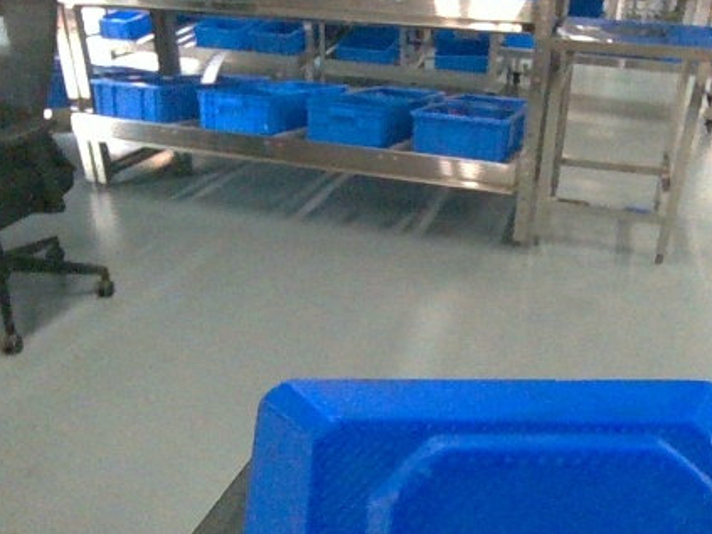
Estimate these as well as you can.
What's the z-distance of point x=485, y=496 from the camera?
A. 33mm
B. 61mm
B
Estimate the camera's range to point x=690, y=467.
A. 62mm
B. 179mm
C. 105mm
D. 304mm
A
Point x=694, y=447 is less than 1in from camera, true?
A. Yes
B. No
B
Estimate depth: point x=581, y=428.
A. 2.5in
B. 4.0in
A
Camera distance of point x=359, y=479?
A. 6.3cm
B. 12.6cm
A
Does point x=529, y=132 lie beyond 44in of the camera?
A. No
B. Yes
B
